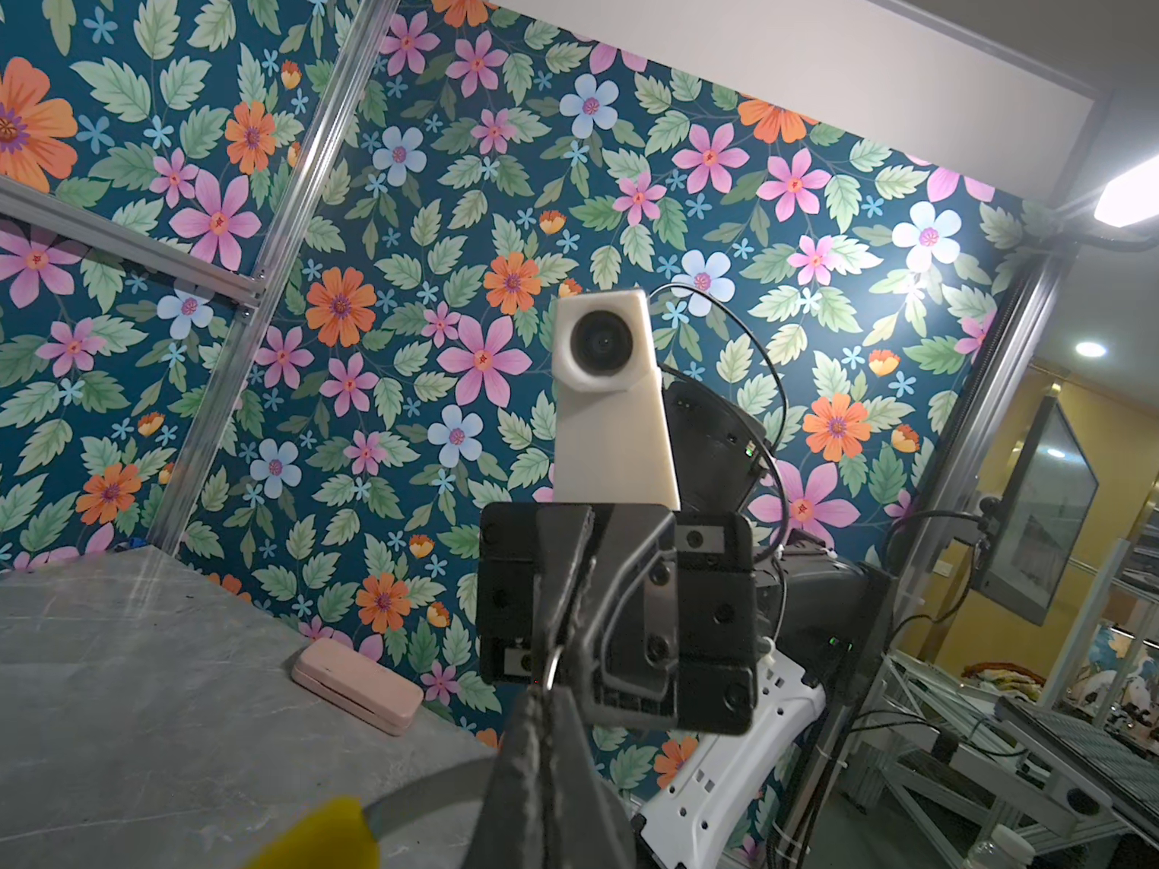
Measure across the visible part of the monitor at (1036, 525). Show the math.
True size ≈ 20.5 cm
Endpoints: (1004, 606), (1073, 433)
Size in pixels = √((1073 - 1004)² + (606 - 433)²) = 186 px
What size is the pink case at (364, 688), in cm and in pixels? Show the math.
True size ≈ 16.3 cm
Endpoints: (301, 654), (414, 715)
Size in pixels = √((414 - 301)² + (715 - 654)²) = 128 px
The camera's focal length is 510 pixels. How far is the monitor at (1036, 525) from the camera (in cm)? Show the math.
Distance = focal length · true size / size in pixels = 510 · 20.5 / 186 = 56.2 cm
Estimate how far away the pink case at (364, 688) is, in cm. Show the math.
Distance = focal length · true size / size in pixels = 510 · 16.3 / 128 = 64.9 cm
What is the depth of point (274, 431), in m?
0.827
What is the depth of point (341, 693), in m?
0.643
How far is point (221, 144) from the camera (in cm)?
66.4
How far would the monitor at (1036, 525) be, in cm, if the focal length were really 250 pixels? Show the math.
Distance = focal length · true size / size in pixels = 250 · 20.5 / 186 = 27.6 cm
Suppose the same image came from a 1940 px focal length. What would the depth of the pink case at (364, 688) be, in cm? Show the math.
Distance = focal length · true size / size in pixels = 1940 · 16.3 / 128 = 247.0 cm
